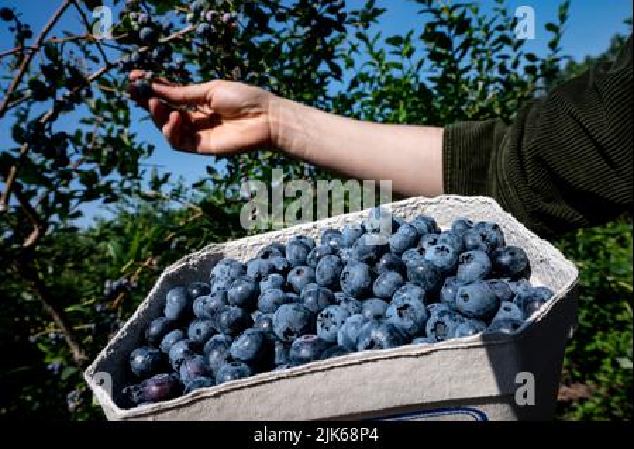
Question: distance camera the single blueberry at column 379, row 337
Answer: 237mm

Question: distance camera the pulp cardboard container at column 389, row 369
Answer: 211mm

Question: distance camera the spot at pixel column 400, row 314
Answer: 252mm

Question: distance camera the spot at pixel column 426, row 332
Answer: 253mm

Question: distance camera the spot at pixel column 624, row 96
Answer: 251mm

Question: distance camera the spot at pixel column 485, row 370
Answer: 211mm

